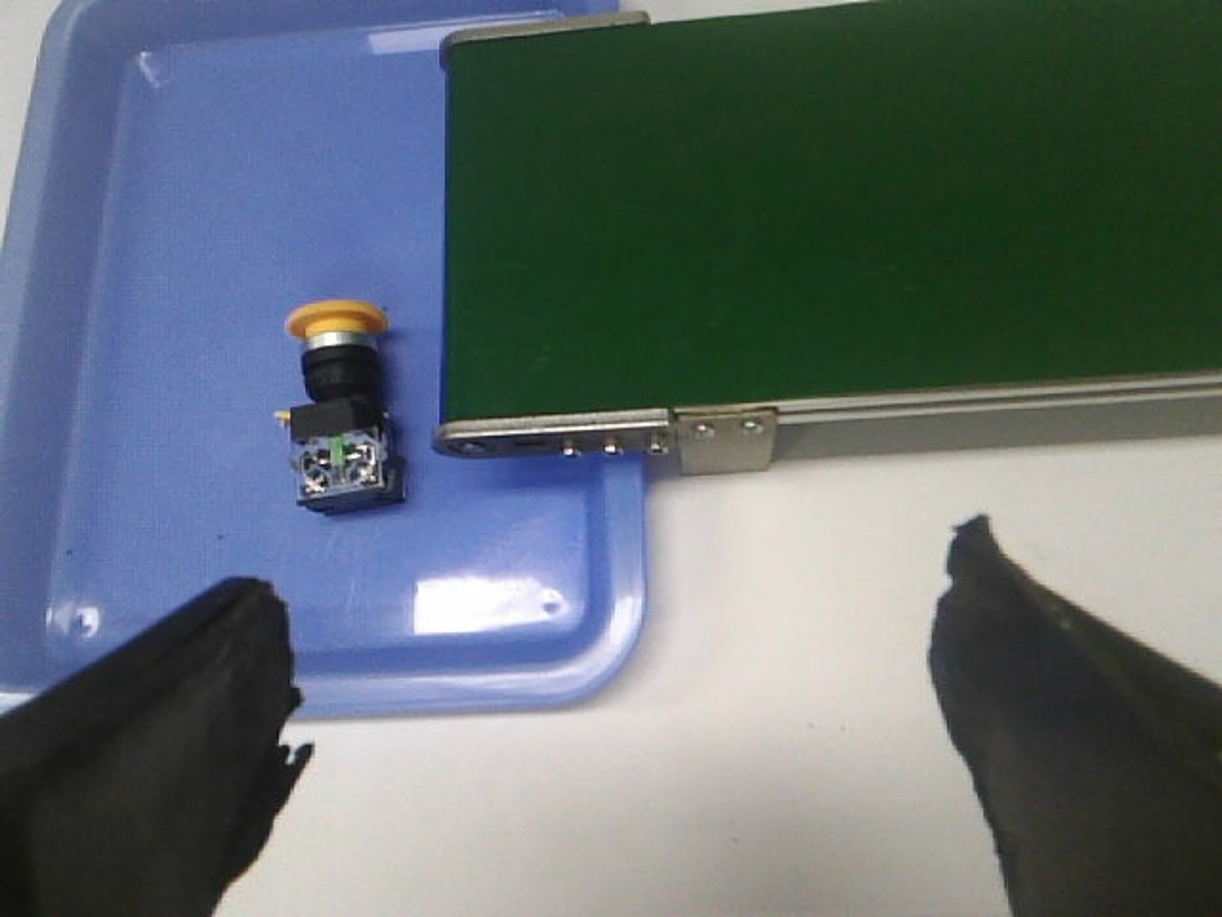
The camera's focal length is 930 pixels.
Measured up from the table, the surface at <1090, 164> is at 7.4 cm.
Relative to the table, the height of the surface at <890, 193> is 7.2 cm.
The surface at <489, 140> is 6.8 cm above the table.
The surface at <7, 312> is 3.2 cm above the table.
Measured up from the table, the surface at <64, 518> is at 0.0 cm.
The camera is 35.8 cm above the table.
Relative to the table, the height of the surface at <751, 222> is 7.1 cm.
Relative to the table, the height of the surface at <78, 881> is 28.4 cm.
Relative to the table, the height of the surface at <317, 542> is 0.0 cm.
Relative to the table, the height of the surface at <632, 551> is 2.6 cm.
